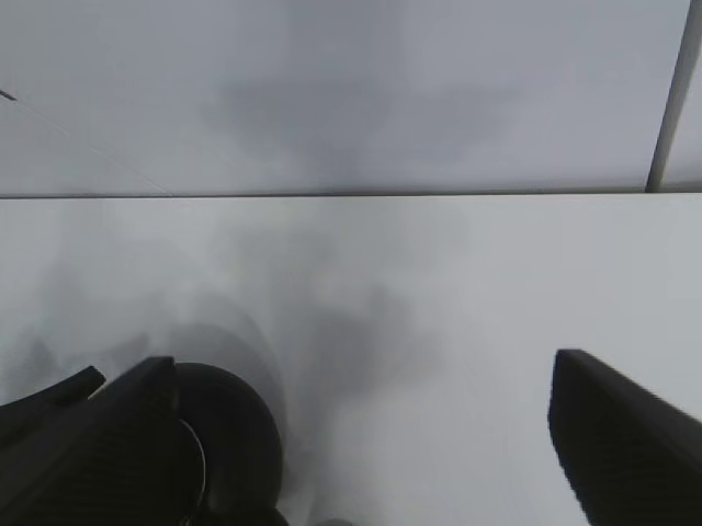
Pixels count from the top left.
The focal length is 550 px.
Estimate the camera's range to the spot at pixel [227, 307]. I need it in centimetres. Roughly is fine. Return JSON. -> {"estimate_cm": 45}
Depth check: which is nearer the camera, the spot at pixel [621, 25] or the spot at pixel [82, 289]? Return JSON. -> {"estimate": "spot at pixel [621, 25]"}
How far away does the spot at pixel [512, 29] sit from the point where this was shot, in centimetres? Roughly is fine. Return JSON. -> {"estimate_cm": 30}
22 cm — is the spot at pixel [646, 206] closer than that to the camera? Return JSON. -> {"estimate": false}
What's the distance to the spot at pixel [412, 197] from the camera position, in centimetres? Roughly is fine. Return JSON. -> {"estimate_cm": 44}
What depth would a depth sensor at the camera report for the spot at pixel [388, 349], in centimetres? Roughly is fine. Return JSON. -> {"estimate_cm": 40}
What's the 3D distance the spot at pixel [227, 307] to the spot at pixel [412, 197], in centimetres? Roughly is fine. Return JSON. -> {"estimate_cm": 18}
Distance of the spot at pixel [388, 349] relative to the spot at pixel [646, 206], in centimetres? Roughly is fine. Return JSON. -> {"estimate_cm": 20}
